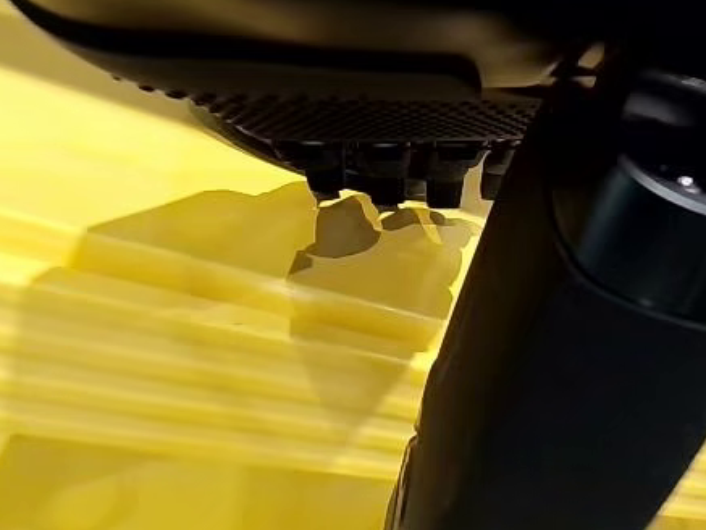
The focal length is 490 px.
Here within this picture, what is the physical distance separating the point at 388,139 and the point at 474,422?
0.182 feet

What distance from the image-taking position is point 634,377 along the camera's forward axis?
0.201 feet

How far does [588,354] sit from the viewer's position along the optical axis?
0.062 meters

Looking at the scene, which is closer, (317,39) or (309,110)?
(317,39)

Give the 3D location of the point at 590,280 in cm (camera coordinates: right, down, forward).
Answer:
(2.9, 0.2, 5.7)

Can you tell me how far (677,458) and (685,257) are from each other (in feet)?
0.101

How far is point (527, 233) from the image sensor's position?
2.45 inches

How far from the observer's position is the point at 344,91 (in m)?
0.071

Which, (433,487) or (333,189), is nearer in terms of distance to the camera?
(433,487)

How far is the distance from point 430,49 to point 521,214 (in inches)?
0.96

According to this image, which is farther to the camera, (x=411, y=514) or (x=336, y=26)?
(x=411, y=514)

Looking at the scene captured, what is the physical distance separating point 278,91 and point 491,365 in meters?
0.051

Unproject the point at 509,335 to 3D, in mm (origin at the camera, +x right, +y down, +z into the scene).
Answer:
(22, 10, 67)

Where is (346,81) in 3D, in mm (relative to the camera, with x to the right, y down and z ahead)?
(-1, -25, 67)

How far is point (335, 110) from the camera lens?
0.270 ft

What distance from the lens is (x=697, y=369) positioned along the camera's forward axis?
0.059 m

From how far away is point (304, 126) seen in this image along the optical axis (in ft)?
0.302

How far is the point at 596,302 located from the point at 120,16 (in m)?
0.067

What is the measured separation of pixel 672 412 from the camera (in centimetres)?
6.2

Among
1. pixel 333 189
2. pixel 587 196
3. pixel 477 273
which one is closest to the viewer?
pixel 587 196

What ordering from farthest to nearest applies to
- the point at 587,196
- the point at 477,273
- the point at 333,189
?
the point at 333,189 → the point at 477,273 → the point at 587,196

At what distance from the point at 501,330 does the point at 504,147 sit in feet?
0.224

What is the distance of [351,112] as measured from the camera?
0.083m
